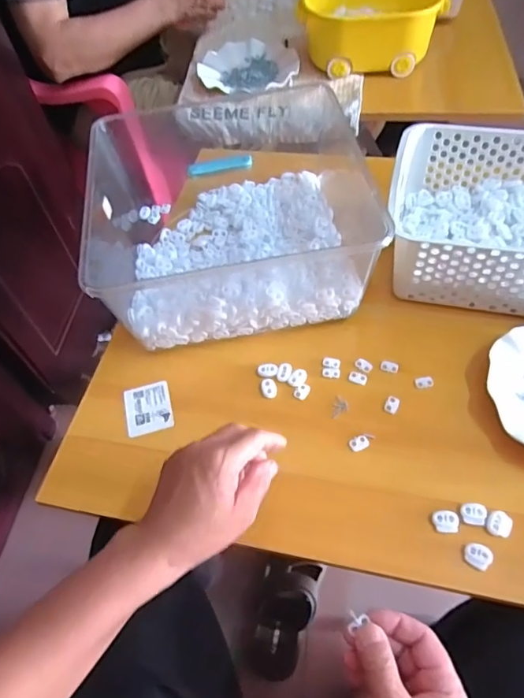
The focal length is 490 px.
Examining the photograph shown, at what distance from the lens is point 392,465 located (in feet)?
1.576

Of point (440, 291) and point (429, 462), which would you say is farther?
point (440, 291)

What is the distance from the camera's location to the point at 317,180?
0.690 m

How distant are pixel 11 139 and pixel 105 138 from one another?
0.322m

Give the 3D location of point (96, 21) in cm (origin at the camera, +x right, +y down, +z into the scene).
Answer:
(-30.7, -60.6, 91.1)

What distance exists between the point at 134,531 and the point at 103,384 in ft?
0.723

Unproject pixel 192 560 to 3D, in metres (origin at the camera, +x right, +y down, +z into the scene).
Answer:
(-0.052, 0.159, 0.368)

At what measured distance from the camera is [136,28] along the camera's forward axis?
93.0 centimetres

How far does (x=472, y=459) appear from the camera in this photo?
1.541 ft

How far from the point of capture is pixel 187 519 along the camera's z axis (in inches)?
14.65

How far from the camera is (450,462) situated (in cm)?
47.1

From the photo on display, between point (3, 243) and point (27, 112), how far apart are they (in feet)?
0.751

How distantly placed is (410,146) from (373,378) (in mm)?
302

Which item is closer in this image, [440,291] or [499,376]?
[499,376]

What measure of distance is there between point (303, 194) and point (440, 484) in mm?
408

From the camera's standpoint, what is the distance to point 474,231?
1.904 ft

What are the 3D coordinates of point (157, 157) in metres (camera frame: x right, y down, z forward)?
(-0.234, -0.427, 1.093)

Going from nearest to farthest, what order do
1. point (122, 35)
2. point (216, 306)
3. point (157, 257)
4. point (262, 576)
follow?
1. point (216, 306)
2. point (157, 257)
3. point (262, 576)
4. point (122, 35)

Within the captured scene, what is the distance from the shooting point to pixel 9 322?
2.909ft

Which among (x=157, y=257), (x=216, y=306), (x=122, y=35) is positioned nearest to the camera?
(x=216, y=306)

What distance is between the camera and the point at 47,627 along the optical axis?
334 millimetres

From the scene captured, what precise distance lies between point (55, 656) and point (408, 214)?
0.586m

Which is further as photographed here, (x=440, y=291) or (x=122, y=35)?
(x=122, y=35)
